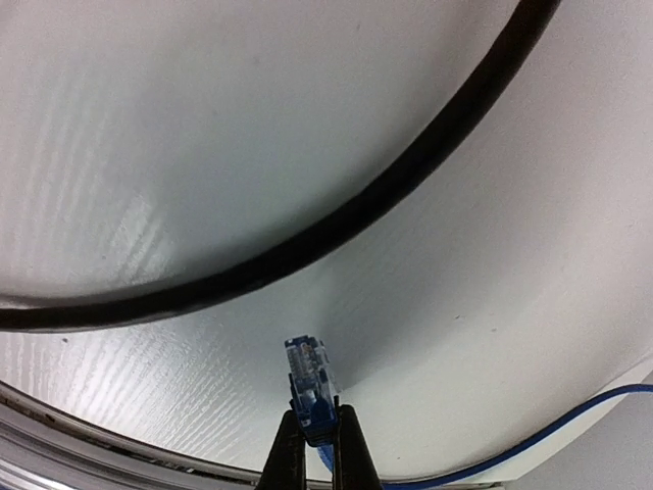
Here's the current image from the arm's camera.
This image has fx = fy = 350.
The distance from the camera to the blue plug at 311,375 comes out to 8.2 cm.
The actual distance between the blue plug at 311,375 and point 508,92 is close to 7.9 cm.
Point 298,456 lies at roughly 7.1 cm from the camera.
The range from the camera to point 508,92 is 6.1 cm.
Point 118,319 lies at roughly 7.1 cm from the camera.
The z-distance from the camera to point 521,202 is 7.7 cm.
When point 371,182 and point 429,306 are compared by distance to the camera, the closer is point 371,182.
